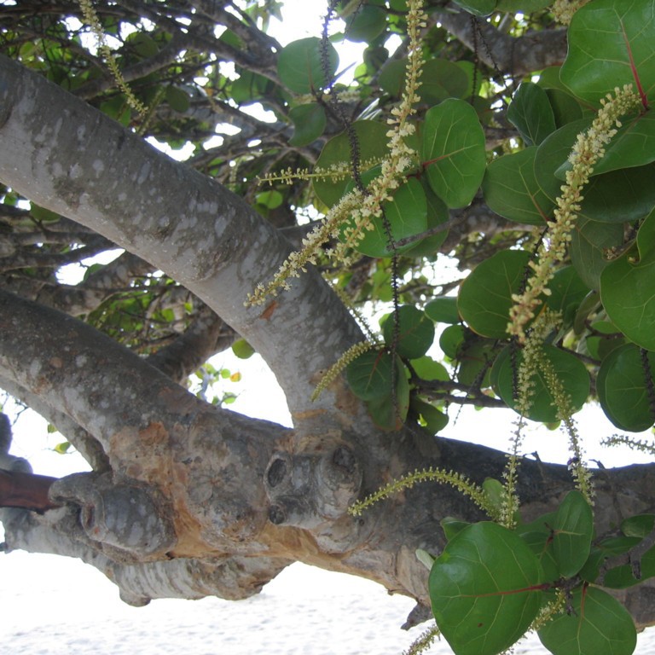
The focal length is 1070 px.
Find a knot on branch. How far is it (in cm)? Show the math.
Pixel: (118, 515)
Edge pixels: (57, 480), (172, 547)
Size in the image = √((172 − 57)² + (547 − 480)²) = 133 px
Physical size ≈ 15.4 cm
Depth = focal length × physical size / size in the image = 1070 × 15.4 / 133 = 123.9 cm
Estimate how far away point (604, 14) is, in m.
0.739
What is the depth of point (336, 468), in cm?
120.3
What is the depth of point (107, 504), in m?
1.216
